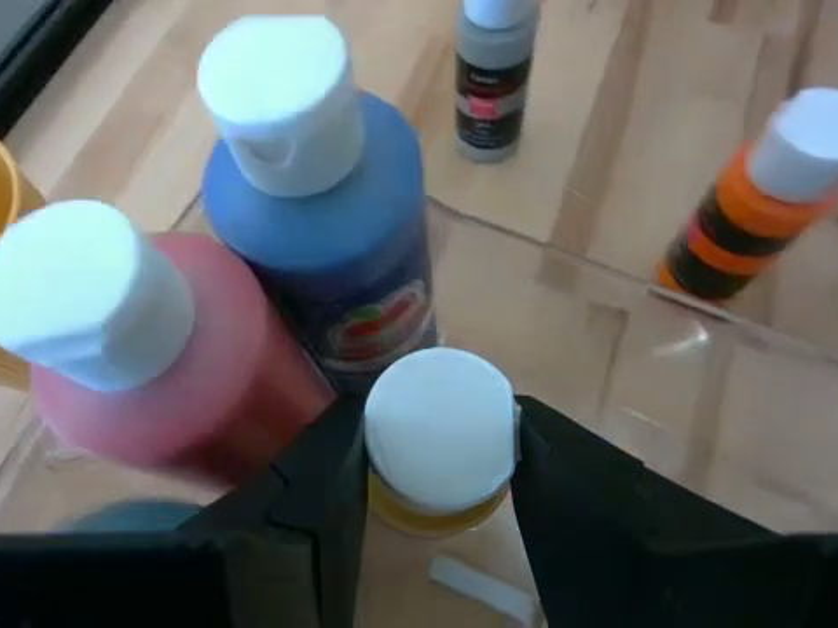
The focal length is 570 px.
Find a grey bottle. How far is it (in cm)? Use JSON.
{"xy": [494, 128], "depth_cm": 26.5}
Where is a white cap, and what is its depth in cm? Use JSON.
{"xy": [84, 302], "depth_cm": 8.3}
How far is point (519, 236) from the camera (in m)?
0.269
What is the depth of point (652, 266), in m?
0.256
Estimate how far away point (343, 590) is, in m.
0.080
